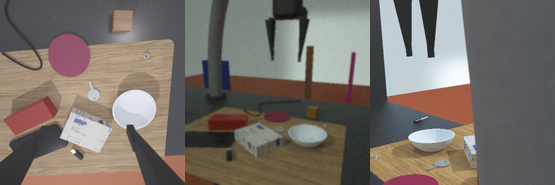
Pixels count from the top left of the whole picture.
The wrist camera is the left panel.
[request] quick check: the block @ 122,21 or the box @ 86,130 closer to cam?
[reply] the block
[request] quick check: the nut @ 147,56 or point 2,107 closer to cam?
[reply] the nut @ 147,56
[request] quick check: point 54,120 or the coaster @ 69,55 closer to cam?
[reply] the coaster @ 69,55
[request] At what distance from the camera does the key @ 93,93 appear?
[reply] 321 mm
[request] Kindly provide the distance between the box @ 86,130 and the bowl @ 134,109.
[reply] 121 mm
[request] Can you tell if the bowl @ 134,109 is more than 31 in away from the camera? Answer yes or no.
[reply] no
